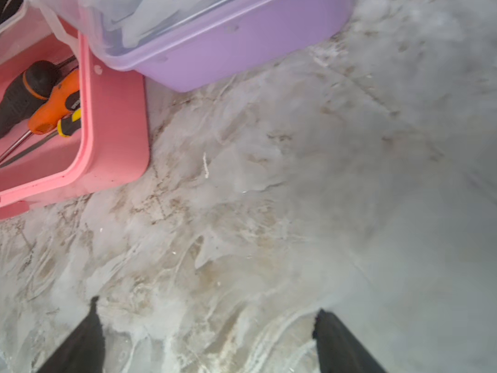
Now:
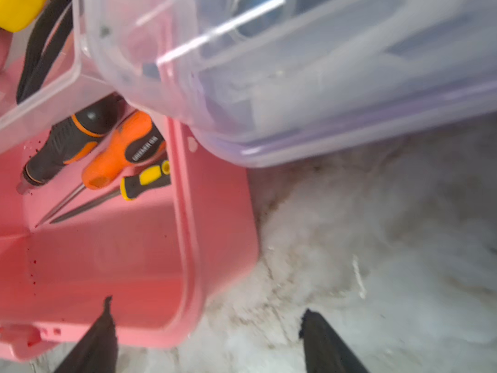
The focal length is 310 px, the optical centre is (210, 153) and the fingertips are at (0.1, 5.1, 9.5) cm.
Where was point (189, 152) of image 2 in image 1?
[95, 73]
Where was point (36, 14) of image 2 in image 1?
out of view
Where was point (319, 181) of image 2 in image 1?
[188, 110]
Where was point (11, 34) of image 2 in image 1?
out of view
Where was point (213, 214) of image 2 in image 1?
[113, 119]
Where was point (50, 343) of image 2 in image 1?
out of view
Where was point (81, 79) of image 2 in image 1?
[26, 16]
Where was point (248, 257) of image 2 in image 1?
[140, 159]
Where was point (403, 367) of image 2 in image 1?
[225, 214]
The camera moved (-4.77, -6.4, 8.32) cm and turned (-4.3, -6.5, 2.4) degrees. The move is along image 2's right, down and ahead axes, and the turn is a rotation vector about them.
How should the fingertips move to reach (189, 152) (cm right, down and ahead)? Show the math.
Match in image 1: (95, 73)
Lens distortion: small, but non-square pixels can throw off triangulation
Estimated depth ~ 12.5 cm
Right of the camera = (x - centre x) * depth / focal length = (189 - 210) * 12.5 / 310 = -0.8 cm
Down from the camera = (y - centre y) * depth / focal length = (152 - 153) * 12.5 / 310 = 0.0 cm
Offset = (right, down, depth) - fingertips = (-0.8, 0.0, 12.5) - (0.1, 5.1, 9.5) = (-0.9, -5.1, 3.0) cm
Would the fingertips close on that exact spot? no
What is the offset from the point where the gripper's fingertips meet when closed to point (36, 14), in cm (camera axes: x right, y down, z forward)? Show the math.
Match in image 1: out of view, so can't triangulate
Estimated depth ~ 16.4 cm
Right of the camera ~ -9.2 cm
Down from the camera ~ -6.9 cm
Offset = (right, down, depth) - fingertips = (-9.2, -6.9, 16.4) - (0.1, 5.1, 9.5) = (-9.3, -12.0, 6.9) cm
Would the fingertips close on that exact spot? no
